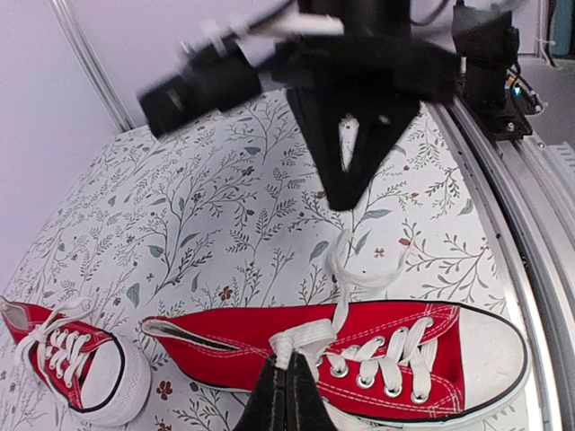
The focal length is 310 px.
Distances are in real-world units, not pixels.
range pixel (63, 164) to pixel (353, 233): 0.622 meters.
range pixel (333, 246) to pixel (255, 198): 0.120 meters.
range pixel (473, 380) to pixel (314, 174): 0.275 meters.
distance from camera to pixel (314, 174): 0.356 meters.
